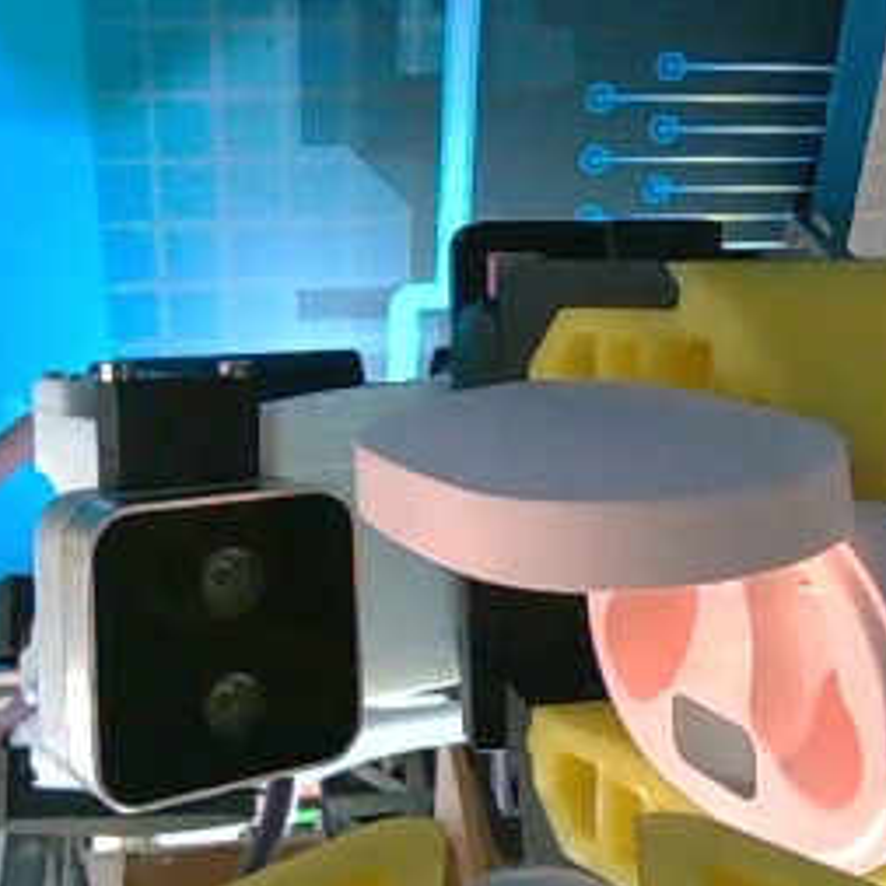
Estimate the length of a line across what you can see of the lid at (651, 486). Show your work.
Actual size ≈ 4.9 cm
Edges: (358, 486), (849, 486)
Size in pixels = 849 - 358 = 491 px
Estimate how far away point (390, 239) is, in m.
0.79
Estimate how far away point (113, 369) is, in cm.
19.8
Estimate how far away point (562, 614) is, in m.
0.21
